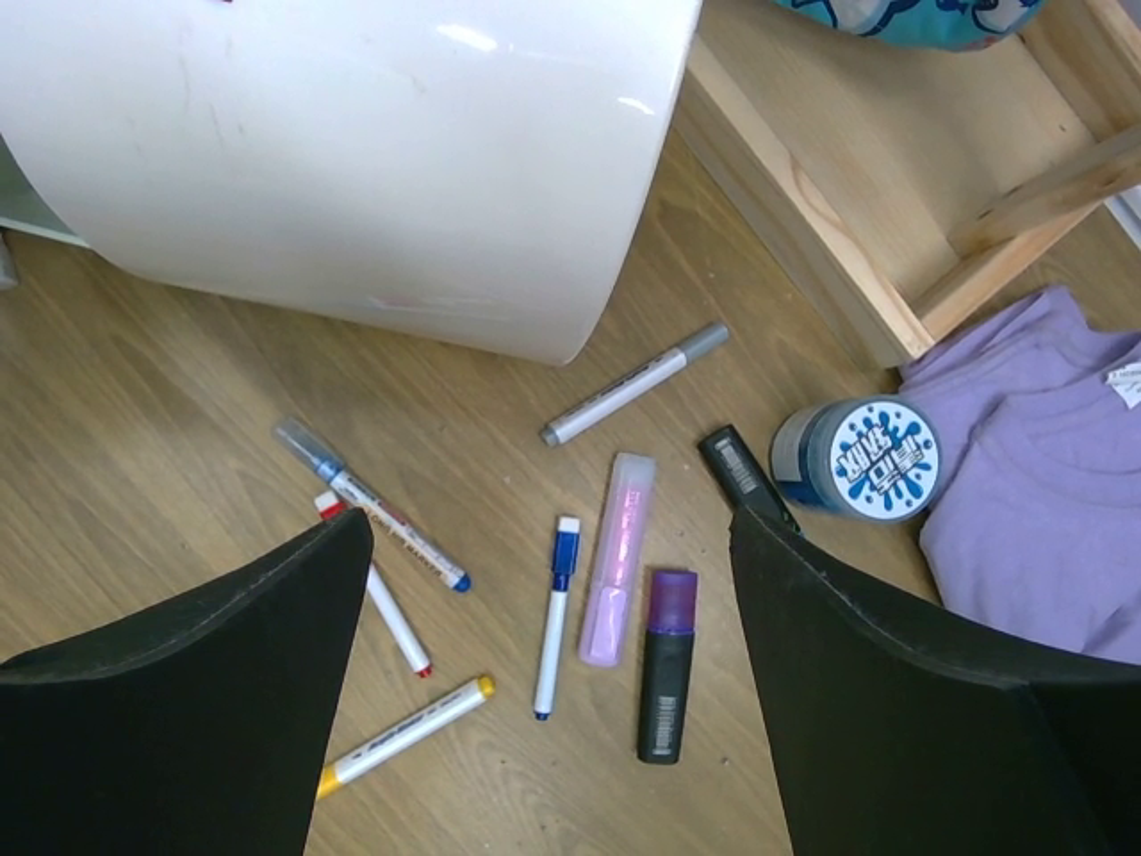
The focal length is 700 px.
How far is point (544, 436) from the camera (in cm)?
39.0
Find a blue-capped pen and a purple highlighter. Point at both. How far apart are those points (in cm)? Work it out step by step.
Blue-capped pen: pixel (564, 557), depth ≈ 38.4 cm
Purple highlighter: pixel (632, 480), depth ≈ 38.9 cm
Gap in the image plane ≈ 5.6 cm
Depth gap = 38.9 - 38.4 = 0.5 cm
Total distance = √(gap in the image plane² + depth gap²) = √(5.6² + 0.5²) = 5.6 cm
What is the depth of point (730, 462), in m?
0.396
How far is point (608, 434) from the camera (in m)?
0.401
